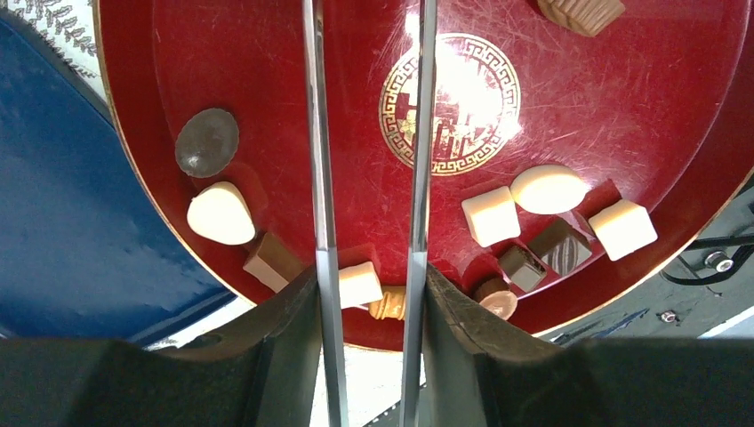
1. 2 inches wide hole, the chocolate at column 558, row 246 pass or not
Yes.
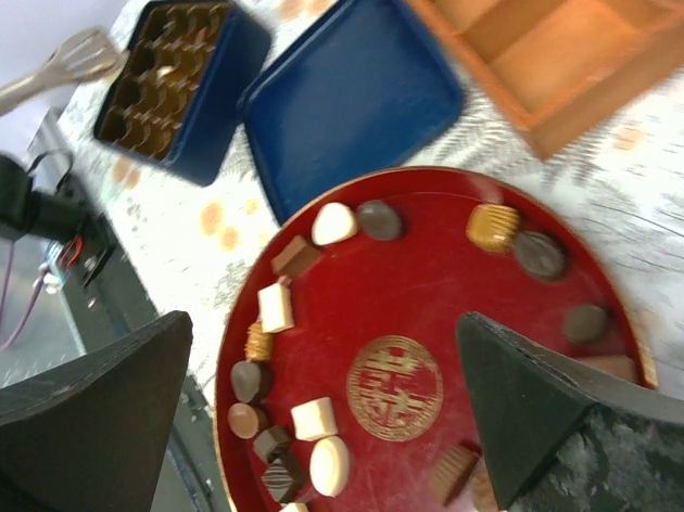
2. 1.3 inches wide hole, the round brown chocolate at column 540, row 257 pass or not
Yes.
